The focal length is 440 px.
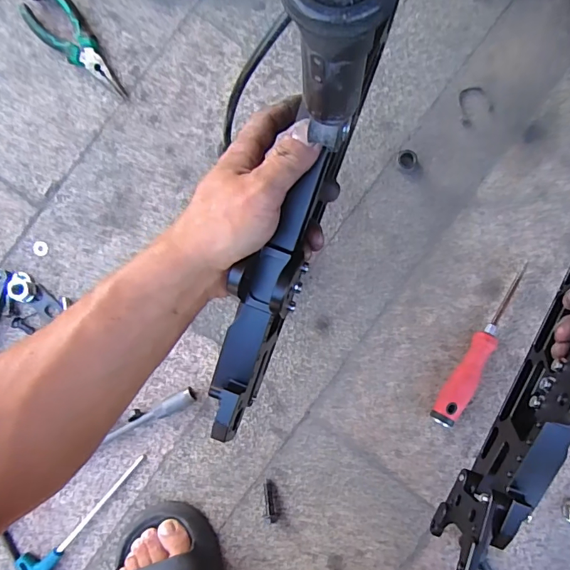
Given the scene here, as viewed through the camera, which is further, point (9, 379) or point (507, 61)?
point (507, 61)

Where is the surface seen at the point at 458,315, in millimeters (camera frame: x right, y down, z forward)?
(205, 39, 503)

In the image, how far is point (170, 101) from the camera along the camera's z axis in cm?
58.0

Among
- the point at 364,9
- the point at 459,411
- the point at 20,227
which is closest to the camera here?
the point at 364,9

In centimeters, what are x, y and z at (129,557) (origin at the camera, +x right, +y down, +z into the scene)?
(-17.1, 30.4, 45.6)

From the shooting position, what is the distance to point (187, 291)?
276mm

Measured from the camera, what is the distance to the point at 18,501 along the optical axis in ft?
0.785

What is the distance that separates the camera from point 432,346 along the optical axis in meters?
0.497

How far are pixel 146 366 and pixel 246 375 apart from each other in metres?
0.075

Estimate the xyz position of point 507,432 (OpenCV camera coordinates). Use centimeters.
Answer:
(18.5, 12.3, 33.5)

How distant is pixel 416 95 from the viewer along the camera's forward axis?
21.79 inches

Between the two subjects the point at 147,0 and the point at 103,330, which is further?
the point at 147,0

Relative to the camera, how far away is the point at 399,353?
49.9 cm

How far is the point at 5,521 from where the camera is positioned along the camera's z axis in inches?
9.29

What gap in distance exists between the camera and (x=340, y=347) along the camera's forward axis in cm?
50.8

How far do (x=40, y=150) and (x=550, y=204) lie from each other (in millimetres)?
607

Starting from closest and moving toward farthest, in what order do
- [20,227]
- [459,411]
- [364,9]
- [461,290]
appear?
[364,9] → [459,411] → [461,290] → [20,227]

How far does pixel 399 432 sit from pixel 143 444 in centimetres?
30.1

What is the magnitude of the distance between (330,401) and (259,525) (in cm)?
16.8

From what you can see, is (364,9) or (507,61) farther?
(507,61)

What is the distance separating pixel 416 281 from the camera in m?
0.519

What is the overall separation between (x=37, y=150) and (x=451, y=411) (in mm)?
573

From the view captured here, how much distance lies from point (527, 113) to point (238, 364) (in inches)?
18.22
